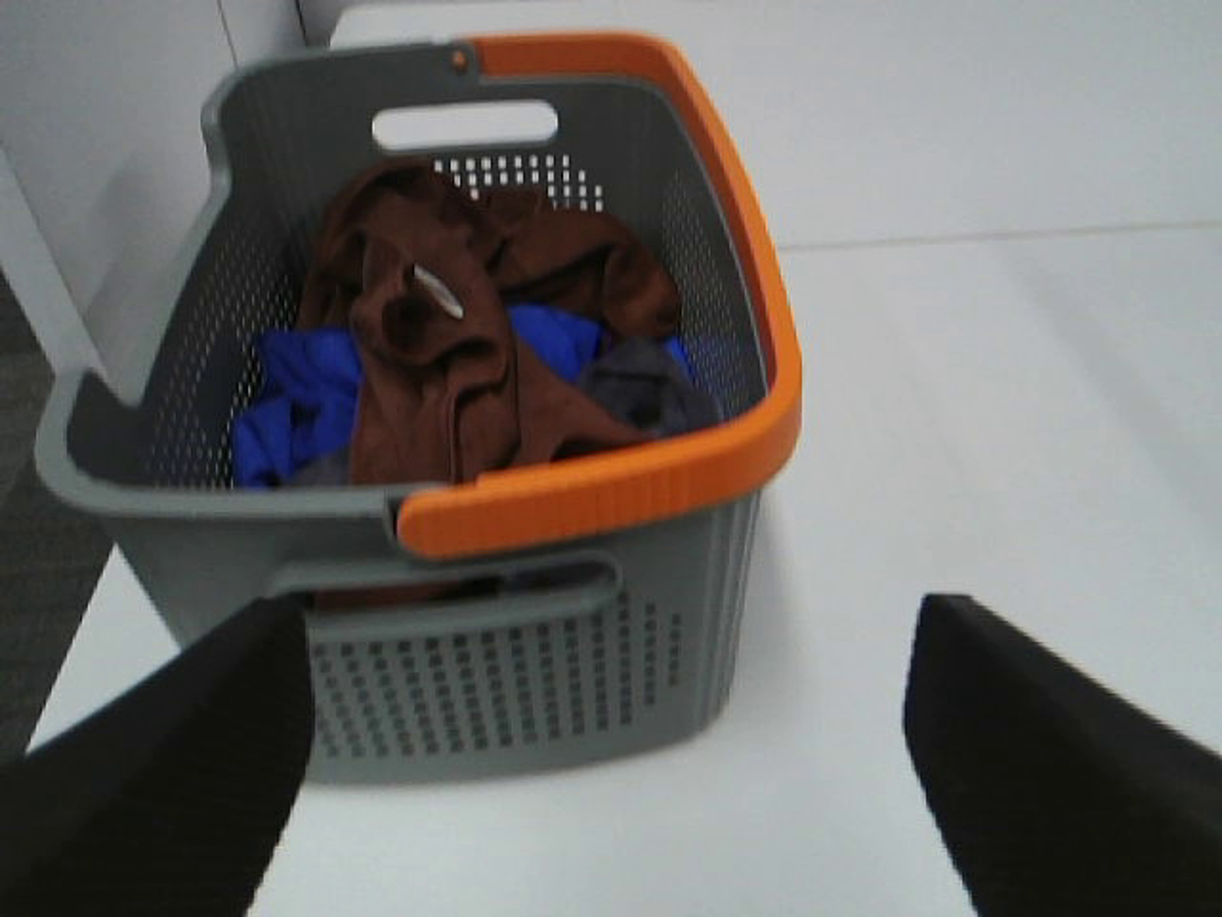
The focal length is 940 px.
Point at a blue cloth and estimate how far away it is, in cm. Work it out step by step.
Location: (302, 415)
Opposite edges: (249, 407), (356, 407)
Size in pixels = 356 - 249 = 107 px
True size ≈ 5.4 cm
Distance = focal length · true size / size in pixels = 940 · 5.4 / 107 = 47.4 cm
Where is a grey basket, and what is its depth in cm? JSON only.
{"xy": [608, 660], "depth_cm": 37.3}
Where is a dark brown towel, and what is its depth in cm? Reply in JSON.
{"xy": [461, 402], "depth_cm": 43.8}
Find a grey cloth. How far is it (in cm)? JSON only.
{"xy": [634, 381], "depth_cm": 51.6}
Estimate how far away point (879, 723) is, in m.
0.440
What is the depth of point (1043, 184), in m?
0.816
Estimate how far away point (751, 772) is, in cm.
42.4
